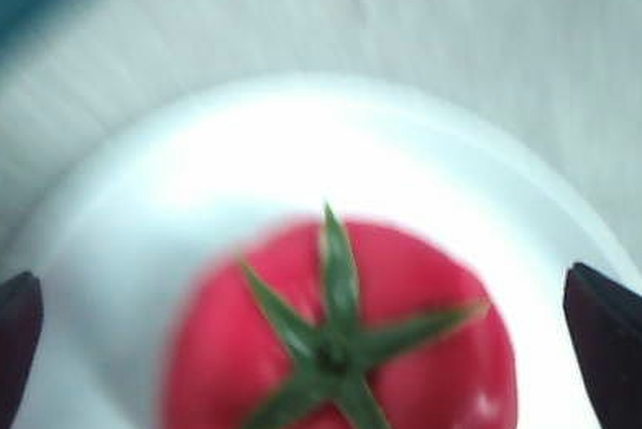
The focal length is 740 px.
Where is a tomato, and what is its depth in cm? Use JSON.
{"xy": [445, 395], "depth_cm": 14.9}
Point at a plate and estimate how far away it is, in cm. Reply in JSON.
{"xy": [240, 158], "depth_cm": 23.2}
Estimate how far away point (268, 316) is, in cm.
15.3
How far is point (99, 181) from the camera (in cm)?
21.1
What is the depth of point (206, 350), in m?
0.154
